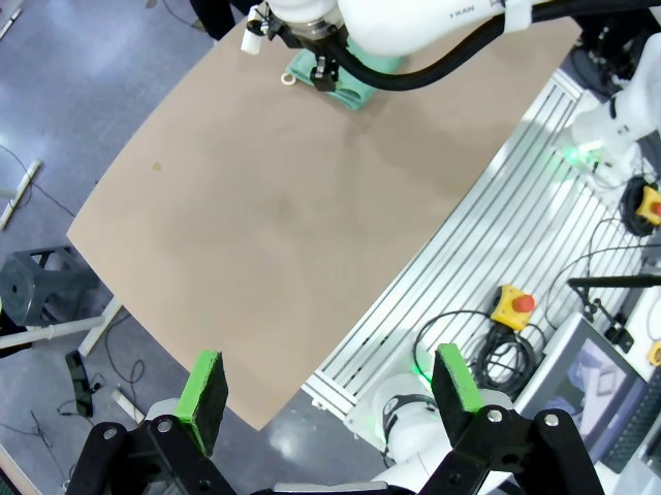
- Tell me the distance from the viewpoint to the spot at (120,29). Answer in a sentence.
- From the viewpoint of this photo, the spot at (120,29) is 168.7 cm away.
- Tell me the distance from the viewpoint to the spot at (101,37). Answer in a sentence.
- From the viewpoint of this photo, the spot at (101,37) is 169.4 cm away.
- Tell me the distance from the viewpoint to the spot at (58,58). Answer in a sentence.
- From the viewpoint of this photo, the spot at (58,58) is 171.0 cm away.
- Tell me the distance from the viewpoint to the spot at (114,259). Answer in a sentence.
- From the viewpoint of this photo, the spot at (114,259) is 68.8 cm away.
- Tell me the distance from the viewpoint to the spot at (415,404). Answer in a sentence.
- From the viewpoint of this photo, the spot at (415,404) is 62.1 cm away.
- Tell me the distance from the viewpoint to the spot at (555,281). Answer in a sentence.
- From the viewpoint of this photo, the spot at (555,281) is 78.0 cm away.
